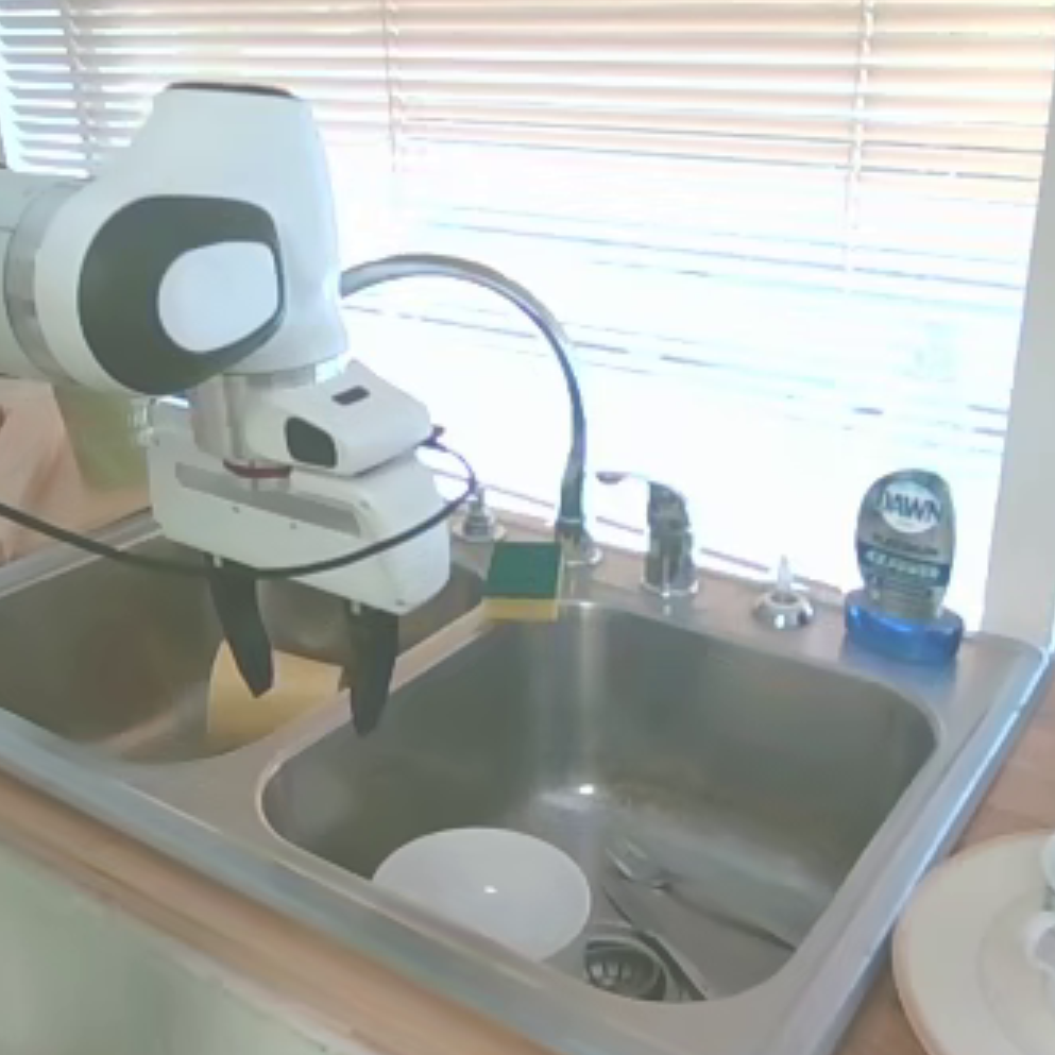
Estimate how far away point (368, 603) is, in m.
0.670
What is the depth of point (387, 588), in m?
0.641
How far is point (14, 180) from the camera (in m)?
0.569
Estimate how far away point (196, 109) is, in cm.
56.5
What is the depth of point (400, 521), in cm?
62.7
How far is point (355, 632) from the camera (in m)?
0.683
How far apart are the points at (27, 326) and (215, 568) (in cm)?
22.9
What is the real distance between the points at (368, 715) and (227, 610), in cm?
11.0
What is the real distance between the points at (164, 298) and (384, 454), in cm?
13.6
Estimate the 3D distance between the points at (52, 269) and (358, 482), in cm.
17.1
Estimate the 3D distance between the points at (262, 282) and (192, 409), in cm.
10.5
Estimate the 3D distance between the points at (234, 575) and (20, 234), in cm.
24.9
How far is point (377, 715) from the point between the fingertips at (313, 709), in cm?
5.0
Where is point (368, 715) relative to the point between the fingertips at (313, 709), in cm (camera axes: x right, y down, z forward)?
3.7, 0.0, -3.5
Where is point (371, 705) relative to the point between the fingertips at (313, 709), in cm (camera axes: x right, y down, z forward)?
3.9, -0.6, -3.7
